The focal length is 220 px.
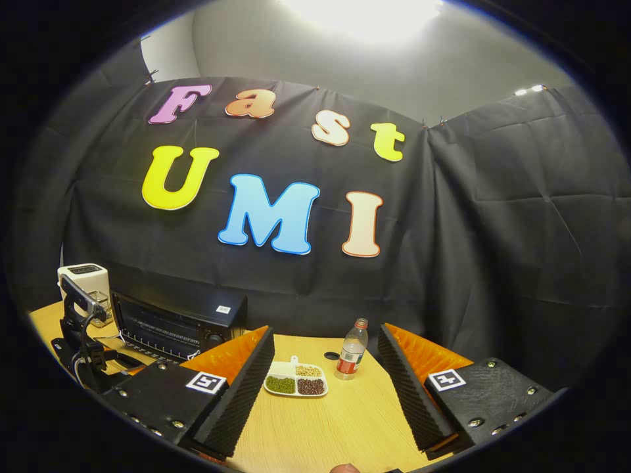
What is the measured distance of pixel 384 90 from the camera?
1.040 metres

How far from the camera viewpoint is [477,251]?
2.216 feet

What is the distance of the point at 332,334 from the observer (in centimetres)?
74.6

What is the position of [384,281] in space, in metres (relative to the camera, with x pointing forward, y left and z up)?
(0.825, -0.283, -0.211)

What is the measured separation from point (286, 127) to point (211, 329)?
88.0 centimetres

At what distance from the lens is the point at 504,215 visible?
571 millimetres

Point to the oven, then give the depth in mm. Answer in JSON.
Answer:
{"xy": [183, 318], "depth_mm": 321}

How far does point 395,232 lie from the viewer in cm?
86.3

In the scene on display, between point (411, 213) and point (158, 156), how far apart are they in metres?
1.169

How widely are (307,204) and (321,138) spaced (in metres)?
0.363

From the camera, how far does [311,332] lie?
72.9cm

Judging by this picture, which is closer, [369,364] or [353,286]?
[369,364]

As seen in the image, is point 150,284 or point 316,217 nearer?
point 150,284

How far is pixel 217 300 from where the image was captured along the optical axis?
463 mm

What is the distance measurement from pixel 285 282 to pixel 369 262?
34.0 cm

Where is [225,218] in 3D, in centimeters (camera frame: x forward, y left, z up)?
(71.2, 32.5, 7.4)

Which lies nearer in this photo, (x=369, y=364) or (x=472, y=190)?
(x=369, y=364)

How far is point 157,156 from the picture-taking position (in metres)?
0.643
